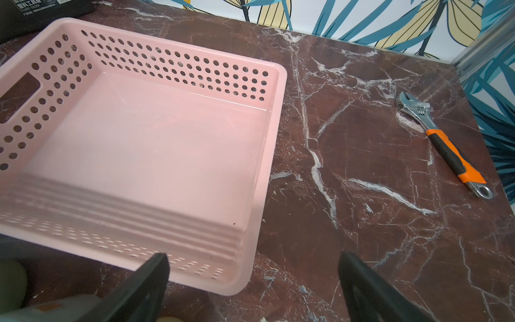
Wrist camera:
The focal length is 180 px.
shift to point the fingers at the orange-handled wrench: 28.9 centimetres right, then 2.0 centimetres up
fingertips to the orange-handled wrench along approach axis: 28.0 centimetres
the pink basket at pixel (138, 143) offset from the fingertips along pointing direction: 19.4 centimetres
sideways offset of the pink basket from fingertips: 17.8 centimetres left
